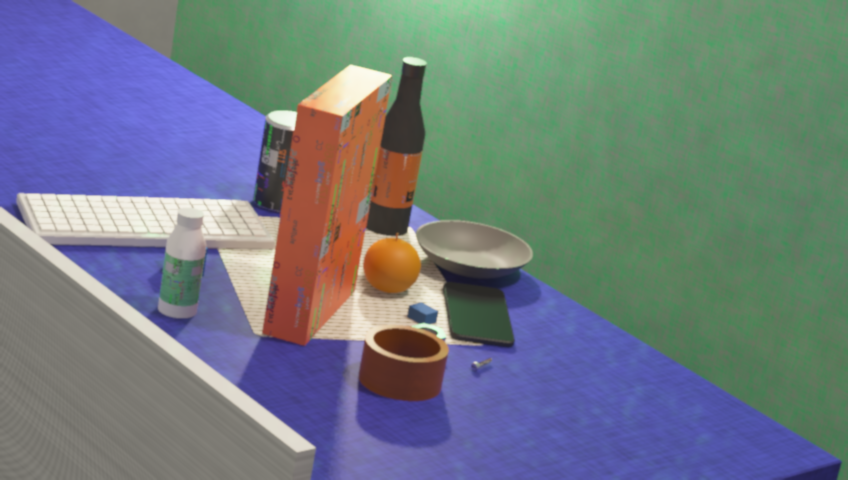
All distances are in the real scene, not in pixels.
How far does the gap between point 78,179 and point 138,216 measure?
170mm

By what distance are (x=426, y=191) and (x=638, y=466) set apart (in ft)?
3.424

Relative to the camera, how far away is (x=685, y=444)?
7.506 feet

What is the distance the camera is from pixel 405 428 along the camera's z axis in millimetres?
2207

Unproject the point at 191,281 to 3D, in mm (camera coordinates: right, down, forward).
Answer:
(-264, 47, 2354)

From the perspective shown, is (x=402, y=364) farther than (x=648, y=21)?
No

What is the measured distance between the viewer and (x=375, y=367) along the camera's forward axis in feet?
7.434

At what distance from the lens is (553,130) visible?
2.958 meters

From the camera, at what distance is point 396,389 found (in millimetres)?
2263

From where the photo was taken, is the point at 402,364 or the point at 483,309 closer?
the point at 402,364

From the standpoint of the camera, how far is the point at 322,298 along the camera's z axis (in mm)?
2374

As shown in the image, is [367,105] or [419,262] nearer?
[367,105]

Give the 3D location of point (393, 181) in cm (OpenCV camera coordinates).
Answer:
(-3.9, -7.6, 268.4)

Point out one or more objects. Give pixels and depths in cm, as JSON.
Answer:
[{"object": "bottle", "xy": [399, 155], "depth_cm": 267.0}]

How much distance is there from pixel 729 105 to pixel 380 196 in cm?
46.9

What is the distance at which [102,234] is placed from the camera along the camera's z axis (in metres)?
2.516

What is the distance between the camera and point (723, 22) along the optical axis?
269.3cm

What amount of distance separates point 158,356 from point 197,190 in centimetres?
88.4
